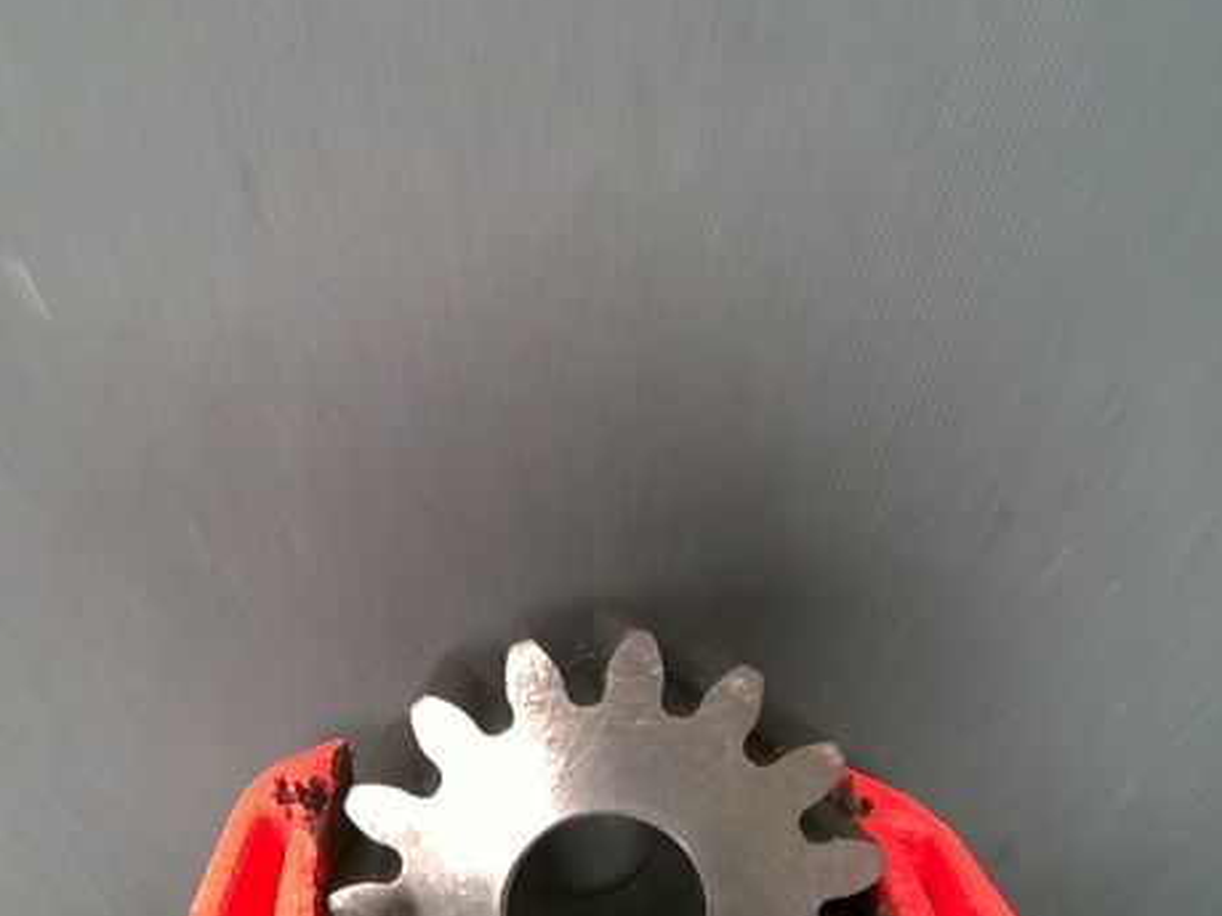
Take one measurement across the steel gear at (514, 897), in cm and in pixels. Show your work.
True size ~ 3.5 cm
Opposite edges: (334, 893), (818, 905)
Apparent size = sqrt((818 - 334)**2 + (905 - 893)**2) = 484 px
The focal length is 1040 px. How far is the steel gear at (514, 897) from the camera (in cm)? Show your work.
Depth = focal length * true size / apparent size = 1040 * 3.5 / 484 = 7.5 cm
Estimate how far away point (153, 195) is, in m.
0.106
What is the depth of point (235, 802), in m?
0.107
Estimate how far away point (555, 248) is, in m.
0.105
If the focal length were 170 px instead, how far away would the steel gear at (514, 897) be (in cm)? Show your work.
Depth = focal length * true size / apparent size = 170 * 3.5 / 484 = 1.2 cm
